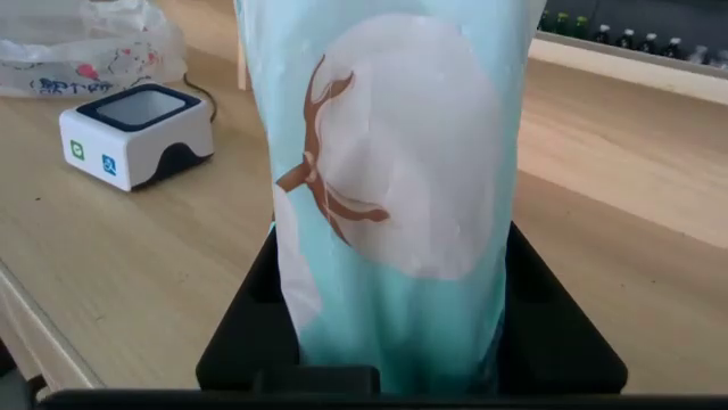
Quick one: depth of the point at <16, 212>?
It's about 32.1 centimeters away.
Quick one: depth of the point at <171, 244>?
It's about 31.4 centimeters away.
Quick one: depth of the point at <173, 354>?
It's about 23.1 centimeters away.
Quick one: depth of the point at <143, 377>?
It's about 21.7 centimeters away.
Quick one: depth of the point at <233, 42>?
It's about 77.3 centimeters away.
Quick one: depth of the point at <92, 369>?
It's about 21.6 centimeters away.
